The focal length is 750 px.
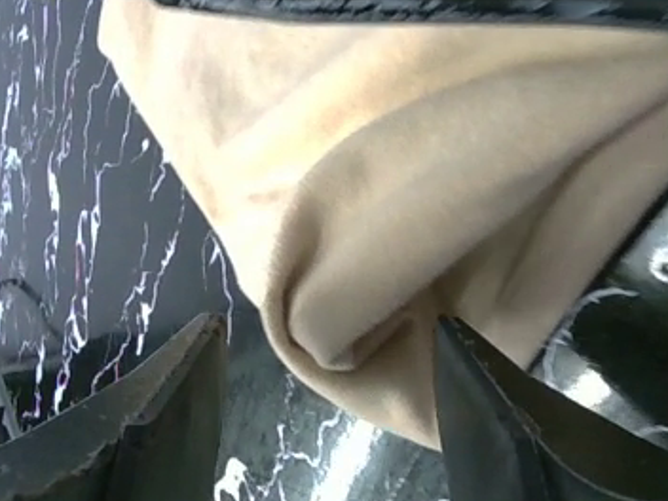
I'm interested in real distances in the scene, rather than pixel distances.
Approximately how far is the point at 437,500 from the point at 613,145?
99mm

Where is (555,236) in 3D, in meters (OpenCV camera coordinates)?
(0.044, -0.003, 0.148)

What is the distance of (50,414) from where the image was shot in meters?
0.431

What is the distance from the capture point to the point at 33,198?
0.431m

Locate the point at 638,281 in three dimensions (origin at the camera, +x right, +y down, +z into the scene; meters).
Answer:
(0.057, 0.006, 0.140)

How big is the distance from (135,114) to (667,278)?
0.778 feet

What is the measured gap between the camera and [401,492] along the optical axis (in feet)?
0.642

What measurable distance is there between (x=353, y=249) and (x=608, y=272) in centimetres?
5.0

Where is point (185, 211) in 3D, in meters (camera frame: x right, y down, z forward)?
(-0.056, -0.015, 0.281)

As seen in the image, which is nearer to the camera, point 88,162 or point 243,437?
point 243,437

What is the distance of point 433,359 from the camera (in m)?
0.161

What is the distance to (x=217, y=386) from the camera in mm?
141

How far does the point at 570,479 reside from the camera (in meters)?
0.072

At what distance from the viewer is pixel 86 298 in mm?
372

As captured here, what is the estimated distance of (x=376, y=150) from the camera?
142 millimetres

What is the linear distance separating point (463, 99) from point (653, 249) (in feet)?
0.147

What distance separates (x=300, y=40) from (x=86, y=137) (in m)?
0.198

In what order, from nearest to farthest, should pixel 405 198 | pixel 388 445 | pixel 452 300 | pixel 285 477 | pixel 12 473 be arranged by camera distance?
1. pixel 12 473
2. pixel 405 198
3. pixel 452 300
4. pixel 388 445
5. pixel 285 477

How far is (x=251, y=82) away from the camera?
217mm

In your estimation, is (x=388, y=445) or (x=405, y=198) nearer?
(x=405, y=198)

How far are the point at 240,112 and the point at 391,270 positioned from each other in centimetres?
10.0

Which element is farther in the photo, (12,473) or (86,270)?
(86,270)

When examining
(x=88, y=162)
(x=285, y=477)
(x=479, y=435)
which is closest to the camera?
(x=479, y=435)
